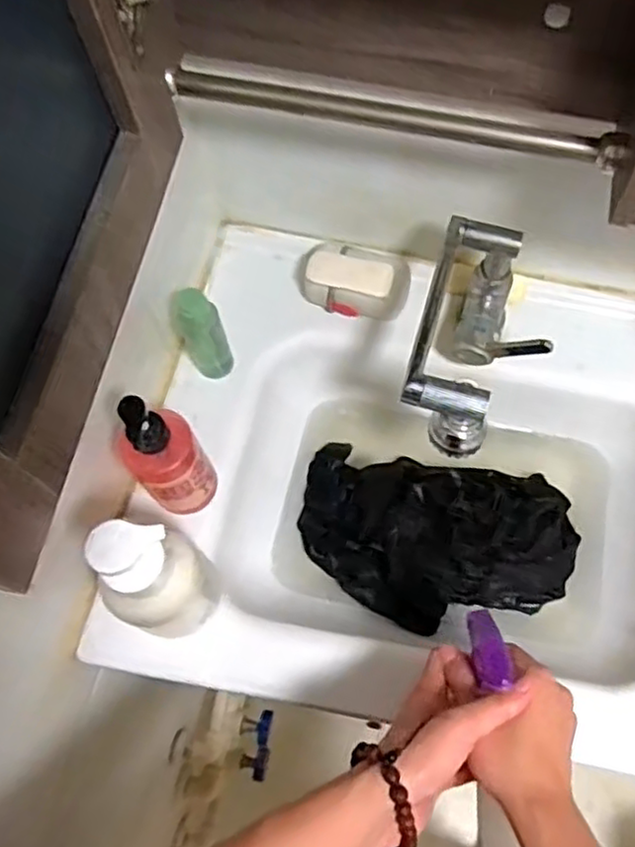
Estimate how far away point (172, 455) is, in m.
0.572
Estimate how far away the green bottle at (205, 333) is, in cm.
68.3
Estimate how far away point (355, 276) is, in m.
0.723
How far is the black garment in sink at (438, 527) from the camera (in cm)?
73.7
